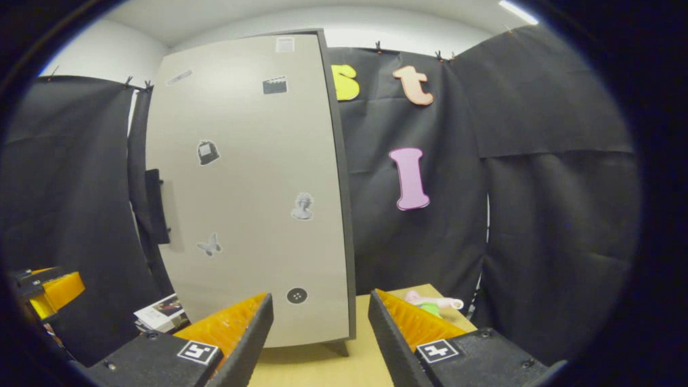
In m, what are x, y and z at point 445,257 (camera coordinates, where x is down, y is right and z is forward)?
(0.293, 0.438, 0.816)

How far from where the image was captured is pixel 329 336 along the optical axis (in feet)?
1.136

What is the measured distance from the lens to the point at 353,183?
80.7 centimetres

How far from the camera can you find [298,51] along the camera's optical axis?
0.323 m

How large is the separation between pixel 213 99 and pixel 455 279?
1088 millimetres

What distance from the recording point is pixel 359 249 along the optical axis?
80.3cm

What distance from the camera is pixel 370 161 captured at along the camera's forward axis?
0.811 m

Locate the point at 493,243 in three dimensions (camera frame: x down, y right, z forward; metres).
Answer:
(0.232, 0.687, 0.785)

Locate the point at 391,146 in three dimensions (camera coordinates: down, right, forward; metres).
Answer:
(-0.208, 0.185, 0.816)

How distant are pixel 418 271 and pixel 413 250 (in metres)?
0.110

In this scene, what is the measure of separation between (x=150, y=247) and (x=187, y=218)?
1.943 feet

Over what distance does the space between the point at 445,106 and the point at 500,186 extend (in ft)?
1.478

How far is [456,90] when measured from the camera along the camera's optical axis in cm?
83.2

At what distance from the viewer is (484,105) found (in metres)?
0.740

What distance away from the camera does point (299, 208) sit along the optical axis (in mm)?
329

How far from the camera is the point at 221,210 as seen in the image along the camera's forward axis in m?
0.296

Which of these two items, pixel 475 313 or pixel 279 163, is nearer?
pixel 279 163

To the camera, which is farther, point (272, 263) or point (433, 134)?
point (433, 134)

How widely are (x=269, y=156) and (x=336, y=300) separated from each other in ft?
0.994

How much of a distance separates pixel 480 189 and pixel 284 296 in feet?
2.938

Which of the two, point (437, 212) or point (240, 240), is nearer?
point (240, 240)
